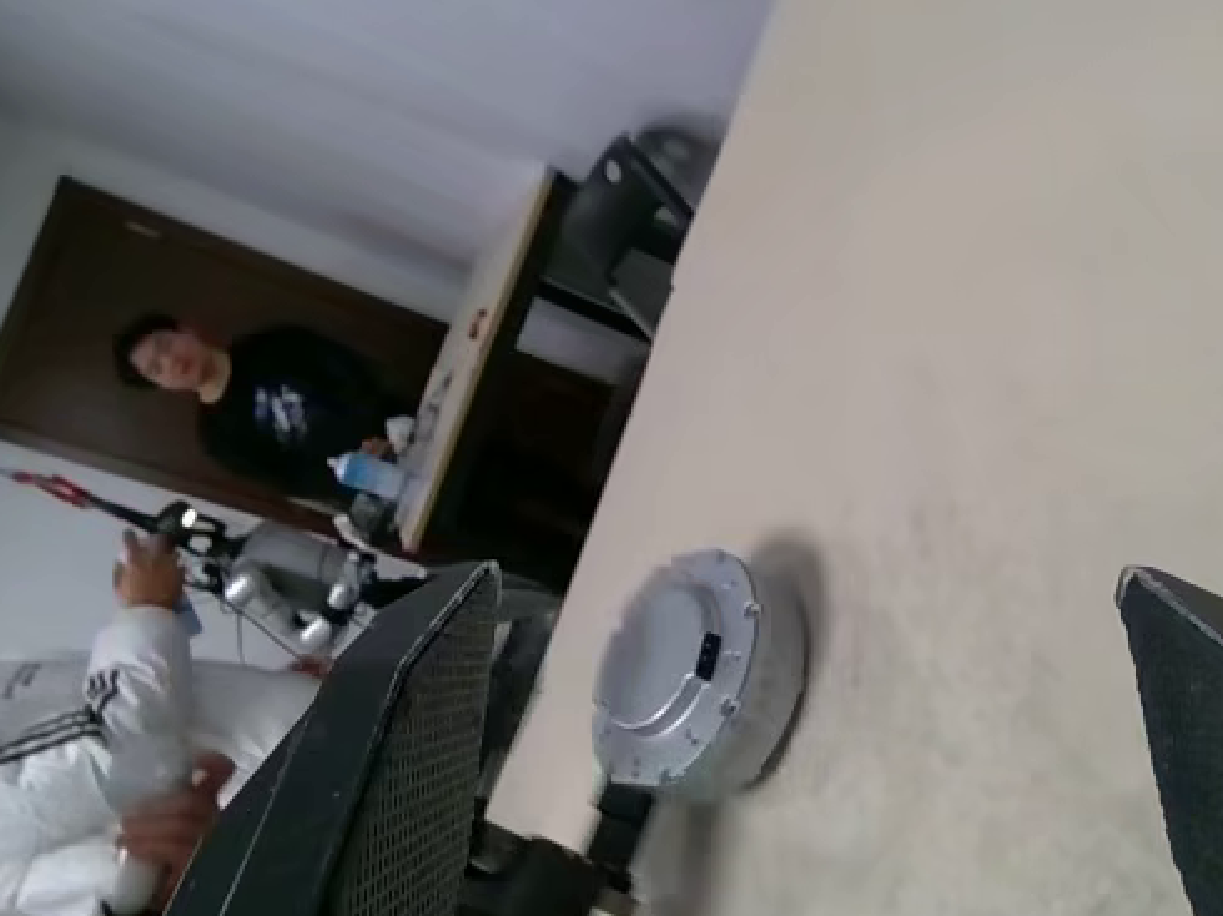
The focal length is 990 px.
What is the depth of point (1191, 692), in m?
0.088
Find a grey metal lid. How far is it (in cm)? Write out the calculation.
Pixel: (675, 667)
Endpoints: (641, 785), (709, 549)
Apparent size = √((709 − 641)² + (785 − 549)²) = 246 px
Actual size ≈ 8.9 cm
Depth = focal length × actual size / apparent size = 990 × 8.9 / 246 = 35.8 cm
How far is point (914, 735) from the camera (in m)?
0.282
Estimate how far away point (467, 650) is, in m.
0.094
